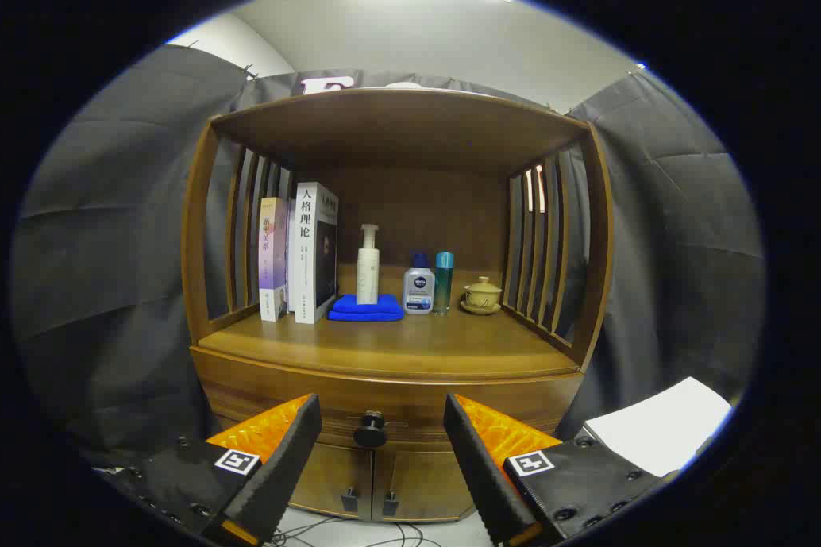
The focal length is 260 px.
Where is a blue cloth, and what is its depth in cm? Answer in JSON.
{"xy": [385, 310], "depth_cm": 45.4}
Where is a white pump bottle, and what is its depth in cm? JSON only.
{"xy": [368, 267], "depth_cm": 49.1}
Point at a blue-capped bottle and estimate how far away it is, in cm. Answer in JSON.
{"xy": [445, 259], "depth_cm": 48.4}
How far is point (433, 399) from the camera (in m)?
0.26
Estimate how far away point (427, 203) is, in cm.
56.1
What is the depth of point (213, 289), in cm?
73.0
